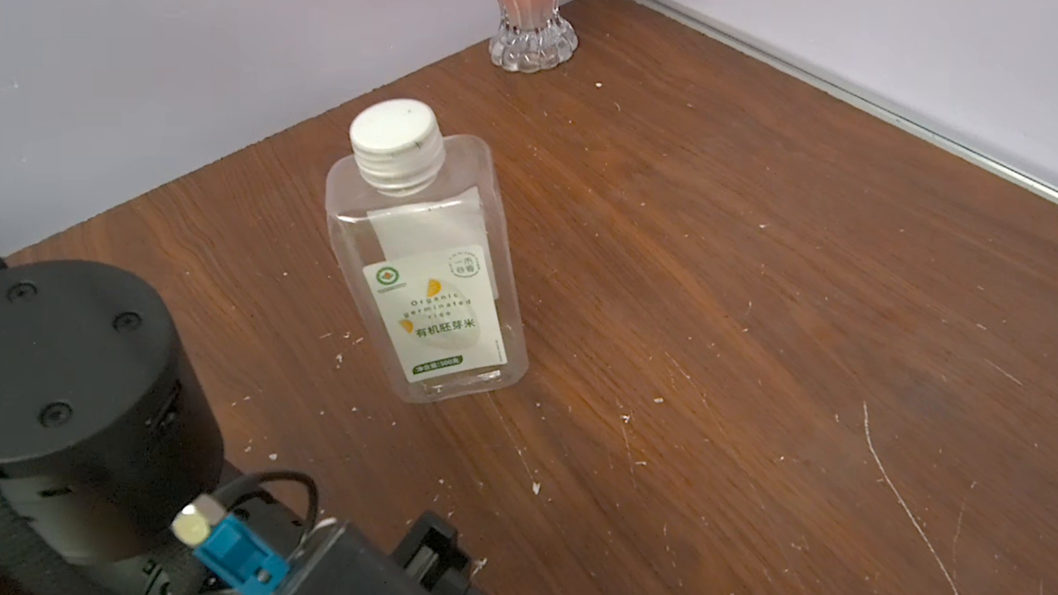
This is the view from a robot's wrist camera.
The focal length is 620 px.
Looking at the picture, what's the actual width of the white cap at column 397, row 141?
4 centimeters.
